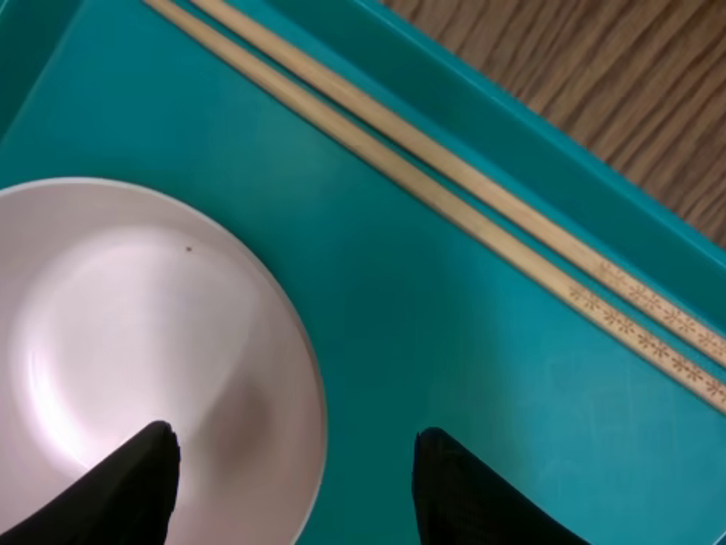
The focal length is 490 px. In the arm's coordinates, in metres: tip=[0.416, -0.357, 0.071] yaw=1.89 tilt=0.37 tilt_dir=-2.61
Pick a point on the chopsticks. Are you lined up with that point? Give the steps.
Chopsticks: pixel (463, 180)
Spot straight below the gripper: (309, 367)
Error right in the picture: about 0.046 m
Error up in the picture: about 0.056 m
Picture right, in the arm's axes = (cos(yaw), sin(yaw)) = (cos(1.89), sin(1.89)) = (-0.314, 0.949)
Picture up, in the arm's axes = (-sin(yaw), cos(yaw)) = (-0.949, -0.314)
Move = error right * picture right + error up * picture up = 0.046 * (-0.314, 0.949) + 0.056 * (-0.949, -0.314) = (-0.068, 0.026) m
Goal = tip + move = (0.416, -0.357) + (-0.068, 0.026) = (0.348, -0.331) m
Length of the move = sqrt((-0.068)^2 + 0.026^2) = 0.073 m
Lined up (within 0.02 m)? 0.073 >= 0.02, so no
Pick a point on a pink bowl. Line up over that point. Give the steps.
Pink bowl: pixel (85, 356)
Spot straight below the gripper: (309, 367)
Error right in the picture: about -0.079 m
Error up in the picture: about -0.002 m
Picture right, in the arm's axes = (cos(yaw), sin(yaw)) = (cos(1.89), sin(1.89)) = (-0.314, 0.949)
Picture up, in the arm's axes = (-sin(yaw), cos(yaw)) = (-0.949, -0.314)
Move = error right * picture right + error up * picture up = -0.079 * (-0.314, 0.949) + (-0.002) * (-0.949, -0.314) = (0.027, -0.074) m
Goal = tip + move = (0.416, -0.357) + (0.027, -0.074) = (0.443, -0.431) m
Length of the move = sqrt(0.027^2 + (-0.074)^2) = 0.079 m
Lined up already (within 0.02 m)? 0.079 >= 0.02, so no
